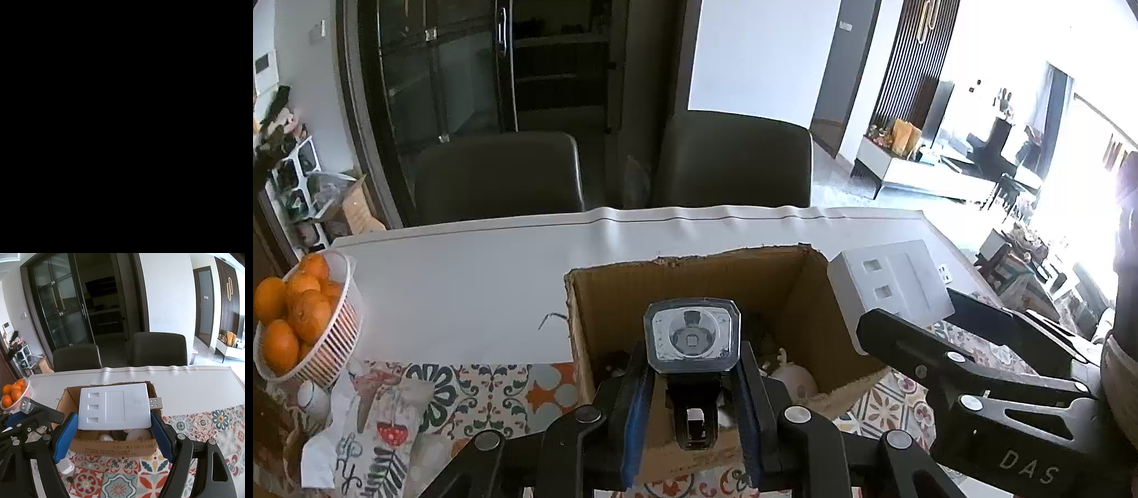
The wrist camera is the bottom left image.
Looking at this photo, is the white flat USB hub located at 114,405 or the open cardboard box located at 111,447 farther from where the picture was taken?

The open cardboard box.

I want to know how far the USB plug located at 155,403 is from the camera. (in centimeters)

The depth is 11.6 centimeters.

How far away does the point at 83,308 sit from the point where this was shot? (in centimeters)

Looks like 121.9 centimeters.

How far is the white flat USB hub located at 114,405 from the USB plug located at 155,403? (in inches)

About 1.7 inches.

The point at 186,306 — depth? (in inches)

The depth is 40.2 inches.

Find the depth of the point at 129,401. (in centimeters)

Estimated at 11.5 centimeters.

